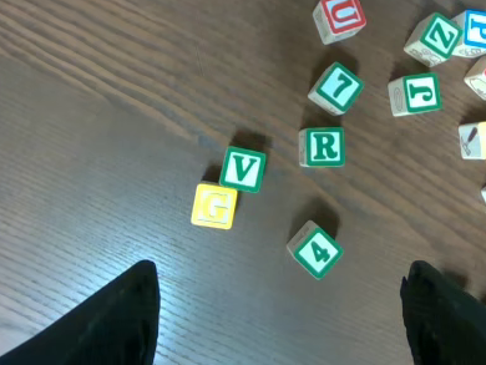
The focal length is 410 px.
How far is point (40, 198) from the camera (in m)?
0.313
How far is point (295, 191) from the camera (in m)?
0.339
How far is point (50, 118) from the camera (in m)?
0.316
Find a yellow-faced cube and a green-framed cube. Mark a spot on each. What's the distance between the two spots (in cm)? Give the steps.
Yellow-faced cube: pixel (213, 207), depth ~ 30.0 cm
Green-framed cube: pixel (246, 161), depth ~ 30.5 cm
Difference across the image ~ 4.1 cm
Depth difference = 30.5 - 30.0 = 0.5 cm
Straight-line distance = sqrt(difference across the image**2 + depth difference**2) = sqrt(4.1**2 + 0.5**2) = 4.1 cm
